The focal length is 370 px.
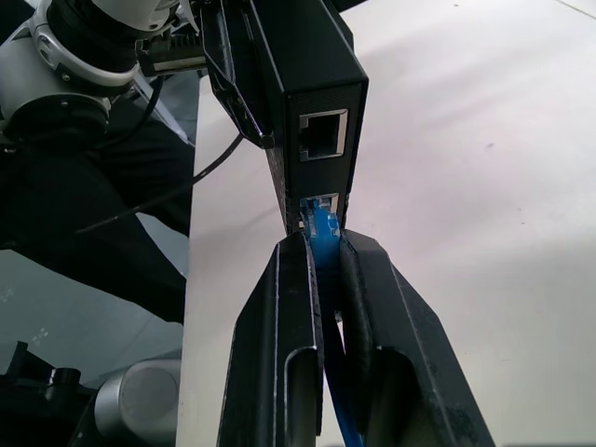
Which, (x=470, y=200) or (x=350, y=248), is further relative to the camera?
(x=470, y=200)

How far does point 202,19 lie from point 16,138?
0.616 ft

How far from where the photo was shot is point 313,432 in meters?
0.061

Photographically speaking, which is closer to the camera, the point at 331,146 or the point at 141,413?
the point at 331,146

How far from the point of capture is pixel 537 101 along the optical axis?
27.1 centimetres

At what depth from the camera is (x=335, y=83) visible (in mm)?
75

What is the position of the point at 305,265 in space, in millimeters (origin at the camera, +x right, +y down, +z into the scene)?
(3, 8, 73)

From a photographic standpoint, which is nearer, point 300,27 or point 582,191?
point 300,27

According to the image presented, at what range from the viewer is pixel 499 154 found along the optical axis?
25.6 centimetres

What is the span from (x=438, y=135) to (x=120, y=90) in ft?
0.769

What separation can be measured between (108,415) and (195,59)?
35.3cm

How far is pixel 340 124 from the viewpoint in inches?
3.28

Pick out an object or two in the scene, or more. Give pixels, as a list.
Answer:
- thin bright blue Ethernet cable (323, 226)

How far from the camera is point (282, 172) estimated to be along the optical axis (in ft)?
0.306

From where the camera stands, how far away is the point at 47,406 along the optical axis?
43.4 centimetres

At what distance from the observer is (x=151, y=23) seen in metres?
0.200

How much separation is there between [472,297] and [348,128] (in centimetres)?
16.1

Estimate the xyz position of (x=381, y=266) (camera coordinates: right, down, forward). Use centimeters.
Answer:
(1.8, 0.9, 7.4)
